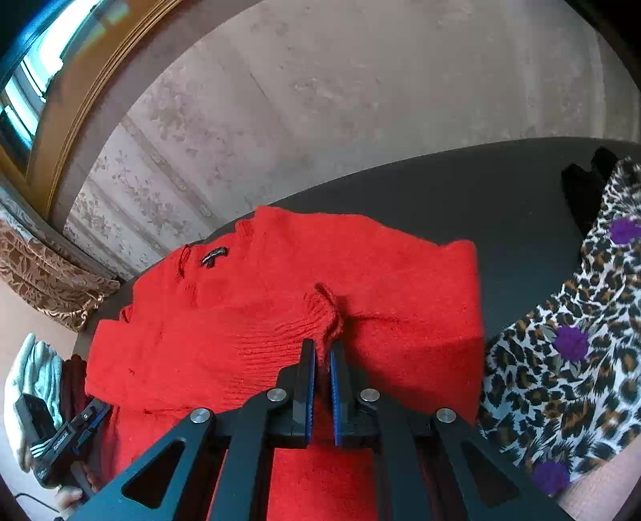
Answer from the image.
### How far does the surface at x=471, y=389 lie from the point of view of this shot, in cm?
It's roughly 10.9 cm from the lens.

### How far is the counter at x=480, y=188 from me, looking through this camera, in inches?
I'd say 8.4 in.

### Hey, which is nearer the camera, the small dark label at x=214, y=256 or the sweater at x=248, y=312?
The sweater, it seems.

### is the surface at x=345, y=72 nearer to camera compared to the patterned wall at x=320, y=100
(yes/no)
Yes.

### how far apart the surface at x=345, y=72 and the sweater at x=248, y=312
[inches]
About 10.2 in.

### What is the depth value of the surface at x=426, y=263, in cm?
Around 16.9 cm.

